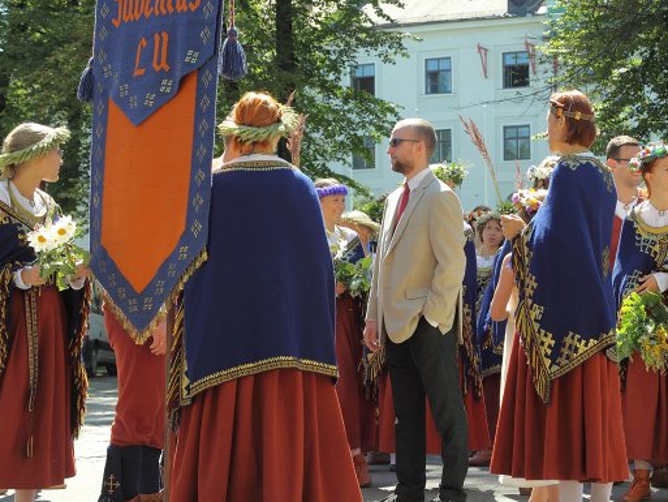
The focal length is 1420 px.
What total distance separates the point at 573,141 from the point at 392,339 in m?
1.56

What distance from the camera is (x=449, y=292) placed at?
7.85 m

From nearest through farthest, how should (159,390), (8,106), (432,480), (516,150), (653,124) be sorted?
(159,390) < (432,480) < (653,124) < (8,106) < (516,150)

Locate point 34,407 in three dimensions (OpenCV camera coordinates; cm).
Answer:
(-148, 77, 709)

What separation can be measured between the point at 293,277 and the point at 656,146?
3.18 m

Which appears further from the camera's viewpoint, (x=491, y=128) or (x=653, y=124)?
(x=491, y=128)

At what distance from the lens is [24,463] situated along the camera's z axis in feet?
23.0

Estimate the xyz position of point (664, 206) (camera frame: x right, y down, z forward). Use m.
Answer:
(2.03, -0.27, 8.62)

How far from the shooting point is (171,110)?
6560 millimetres

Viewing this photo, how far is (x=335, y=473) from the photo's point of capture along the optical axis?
6.45m

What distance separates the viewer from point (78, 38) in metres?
24.8

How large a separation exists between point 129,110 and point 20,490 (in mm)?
1980

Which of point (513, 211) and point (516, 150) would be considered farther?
point (516, 150)

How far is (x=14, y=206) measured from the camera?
7.23 meters

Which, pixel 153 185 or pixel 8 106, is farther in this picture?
pixel 8 106

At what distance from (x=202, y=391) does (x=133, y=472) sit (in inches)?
58.2

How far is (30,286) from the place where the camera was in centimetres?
711

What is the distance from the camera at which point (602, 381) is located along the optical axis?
23.5ft

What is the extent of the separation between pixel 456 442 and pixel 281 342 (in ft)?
6.60

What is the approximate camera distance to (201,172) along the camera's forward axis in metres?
6.34

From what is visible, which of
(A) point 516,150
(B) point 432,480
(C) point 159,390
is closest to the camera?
(C) point 159,390

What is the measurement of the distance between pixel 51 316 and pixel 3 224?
52cm

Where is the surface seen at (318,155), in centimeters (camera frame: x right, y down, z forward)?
(-31, -192, 2863)
